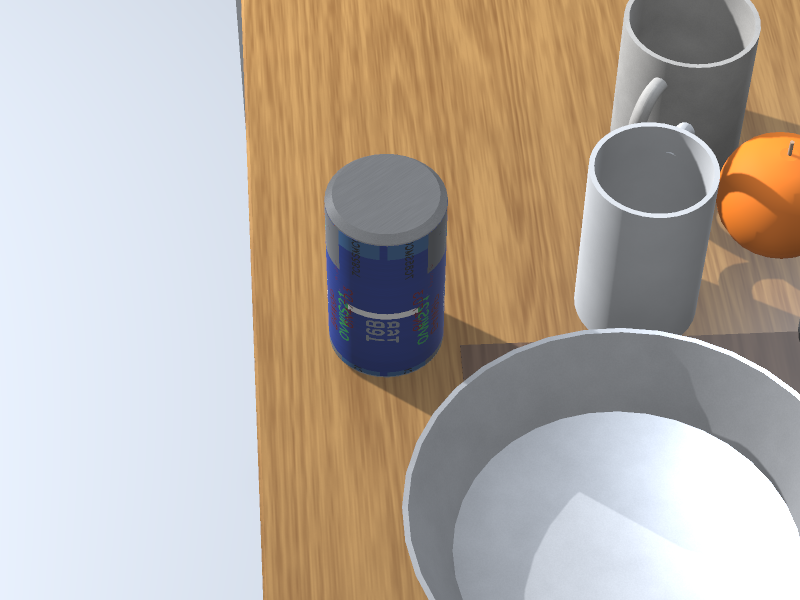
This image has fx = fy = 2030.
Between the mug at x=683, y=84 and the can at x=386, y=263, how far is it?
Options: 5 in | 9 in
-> 9 in
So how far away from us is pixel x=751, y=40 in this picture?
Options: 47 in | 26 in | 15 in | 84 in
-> 47 in
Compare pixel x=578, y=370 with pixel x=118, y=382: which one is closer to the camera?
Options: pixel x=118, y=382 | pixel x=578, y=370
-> pixel x=578, y=370
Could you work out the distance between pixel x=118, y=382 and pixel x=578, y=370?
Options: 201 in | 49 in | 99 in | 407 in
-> 49 in
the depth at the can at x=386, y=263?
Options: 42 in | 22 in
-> 42 in
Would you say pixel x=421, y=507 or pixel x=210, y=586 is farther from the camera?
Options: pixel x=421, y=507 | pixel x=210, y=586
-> pixel x=210, y=586
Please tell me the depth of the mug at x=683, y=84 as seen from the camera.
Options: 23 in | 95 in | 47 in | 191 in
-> 47 in
